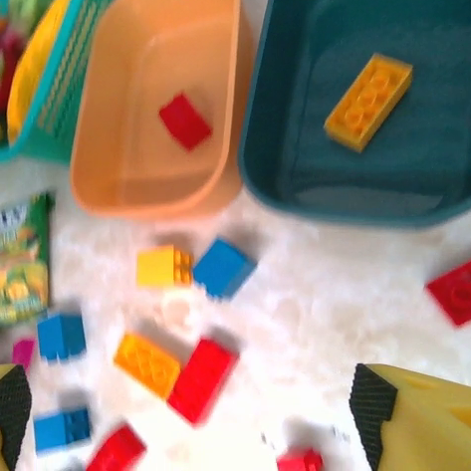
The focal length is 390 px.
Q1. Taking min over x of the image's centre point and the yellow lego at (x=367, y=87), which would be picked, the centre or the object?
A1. the centre

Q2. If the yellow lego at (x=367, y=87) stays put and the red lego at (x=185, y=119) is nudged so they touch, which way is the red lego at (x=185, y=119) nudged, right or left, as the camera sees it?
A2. right

